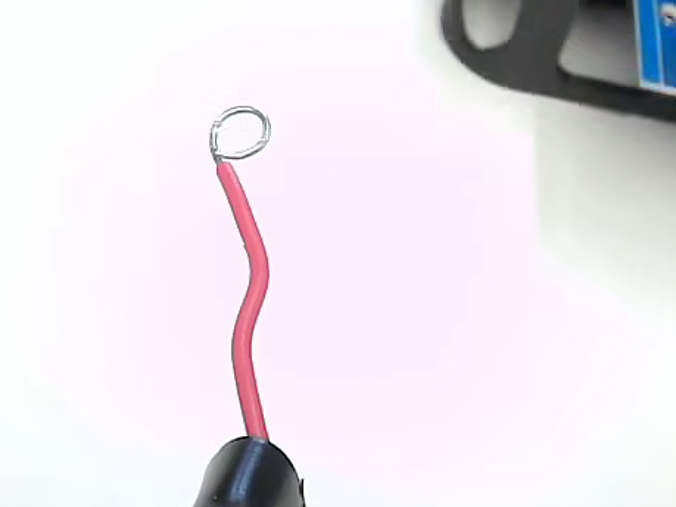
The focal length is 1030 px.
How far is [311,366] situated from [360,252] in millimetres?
47

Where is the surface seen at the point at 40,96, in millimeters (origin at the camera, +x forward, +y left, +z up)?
(379, 117, 61)

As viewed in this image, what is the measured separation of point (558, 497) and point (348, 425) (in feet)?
0.236

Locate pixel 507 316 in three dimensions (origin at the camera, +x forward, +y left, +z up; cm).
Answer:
(34.5, -5.8, -2.1)

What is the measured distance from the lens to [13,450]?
1.005 ft

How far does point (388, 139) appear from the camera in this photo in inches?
14.95

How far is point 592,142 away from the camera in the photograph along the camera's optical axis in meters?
0.385

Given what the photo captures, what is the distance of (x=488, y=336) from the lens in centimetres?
34.1

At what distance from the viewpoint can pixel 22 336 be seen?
0.328 m

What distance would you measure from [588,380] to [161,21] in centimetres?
21.8

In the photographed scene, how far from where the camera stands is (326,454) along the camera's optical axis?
315mm

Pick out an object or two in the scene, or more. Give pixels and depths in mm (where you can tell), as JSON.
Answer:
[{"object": "black plastic holder", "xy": [520, 2]}, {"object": "white desk", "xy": [50, 75], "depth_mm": 384}, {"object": "wire", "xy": [248, 304]}, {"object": "ring terminal", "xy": [242, 133]}]

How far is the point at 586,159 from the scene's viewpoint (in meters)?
0.381

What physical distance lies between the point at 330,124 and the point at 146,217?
7.8 cm

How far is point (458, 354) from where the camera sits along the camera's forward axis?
33.6cm
